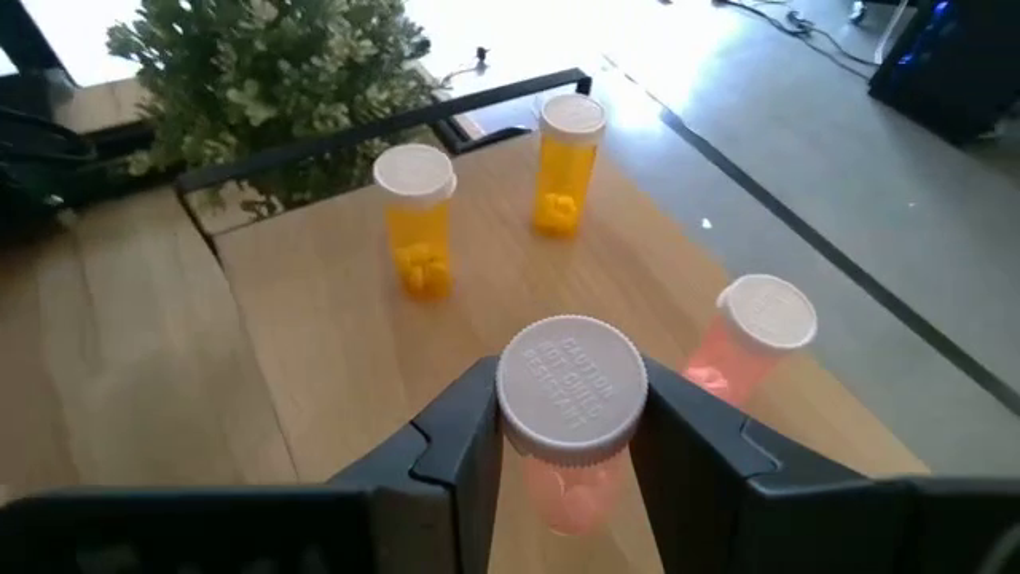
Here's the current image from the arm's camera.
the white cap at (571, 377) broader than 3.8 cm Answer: no
